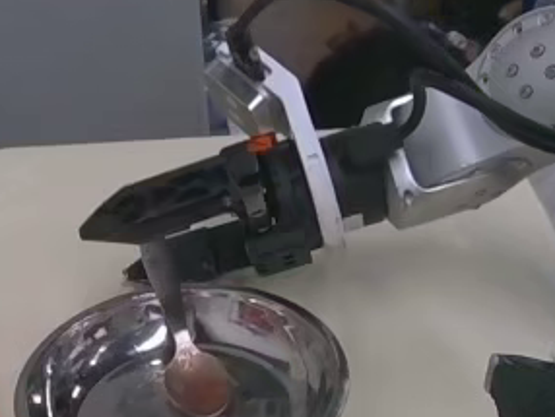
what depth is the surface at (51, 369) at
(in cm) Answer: Close to 31.8 cm.
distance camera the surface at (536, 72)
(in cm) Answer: Roughly 33.4 cm.
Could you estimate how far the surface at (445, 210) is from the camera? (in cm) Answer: I'd estimate 36.3 cm.
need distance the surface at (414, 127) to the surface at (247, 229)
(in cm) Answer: Around 8.3 cm.
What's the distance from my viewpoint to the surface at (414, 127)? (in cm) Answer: About 34.5 cm.
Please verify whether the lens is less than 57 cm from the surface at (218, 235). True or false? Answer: True.
